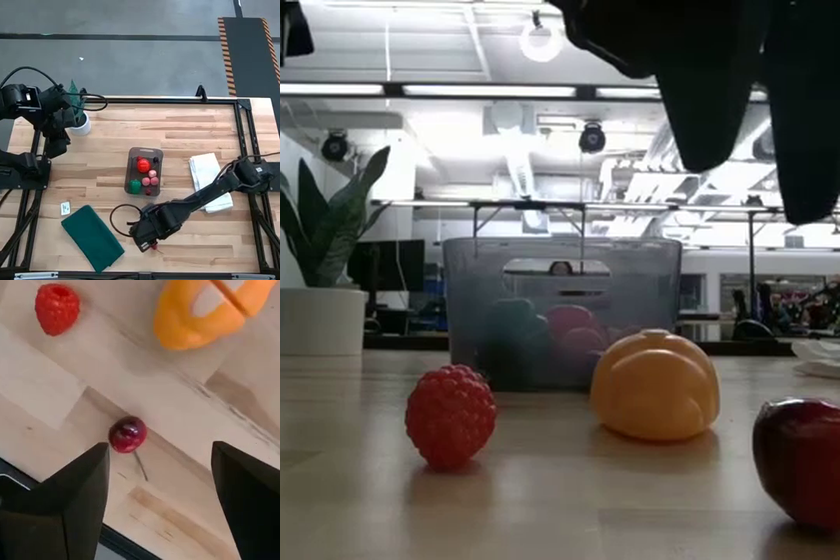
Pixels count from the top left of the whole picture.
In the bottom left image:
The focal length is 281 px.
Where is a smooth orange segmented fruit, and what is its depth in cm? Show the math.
Position in the image: (219, 293)
Opposite edges: (159, 299), (264, 299)
Span in pixels = 264 - 159 = 105 px
Real span ≈ 4.6 cm
Depth = focal length · real span / span in pixels = 281 · 4.6 / 105 = 12.3 cm
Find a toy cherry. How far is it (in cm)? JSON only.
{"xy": [128, 433], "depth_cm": 16.6}
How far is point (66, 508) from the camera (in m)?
0.06
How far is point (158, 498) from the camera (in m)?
0.20
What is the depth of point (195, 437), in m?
0.18
